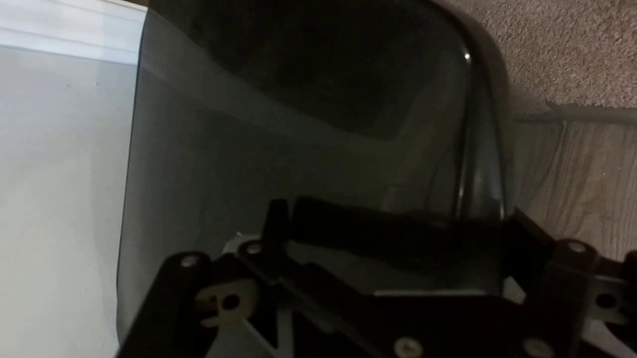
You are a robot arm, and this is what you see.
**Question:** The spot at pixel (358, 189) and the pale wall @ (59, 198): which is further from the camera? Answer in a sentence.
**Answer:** The pale wall @ (59, 198) is more distant.

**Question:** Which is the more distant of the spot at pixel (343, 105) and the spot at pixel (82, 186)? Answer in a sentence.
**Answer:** The spot at pixel (82, 186) sits farther back.

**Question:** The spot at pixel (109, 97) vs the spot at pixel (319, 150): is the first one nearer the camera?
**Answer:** no

